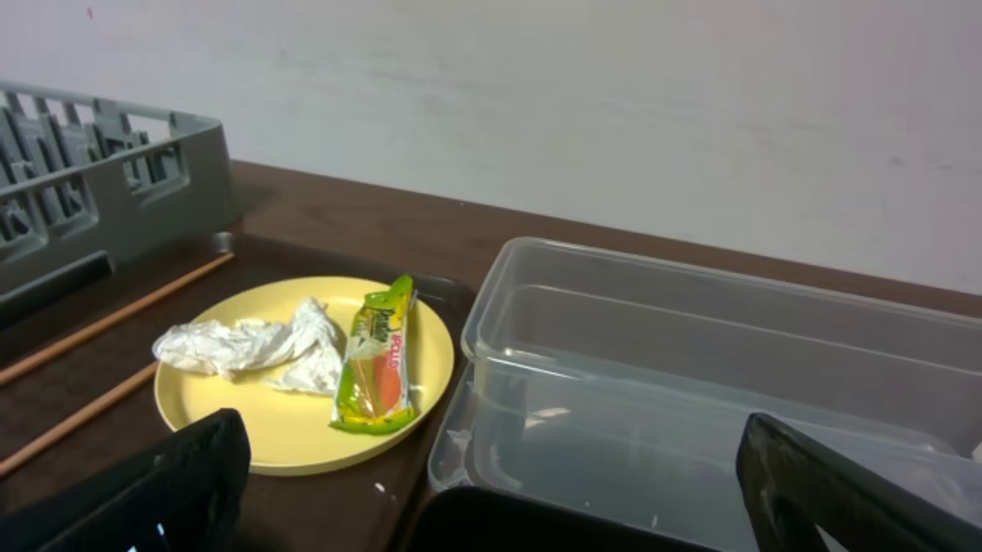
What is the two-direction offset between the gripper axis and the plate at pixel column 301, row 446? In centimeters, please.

Move the gripper 10.7 cm left and 13.8 cm down.

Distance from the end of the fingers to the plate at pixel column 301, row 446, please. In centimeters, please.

Estimated at 22.7 cm.

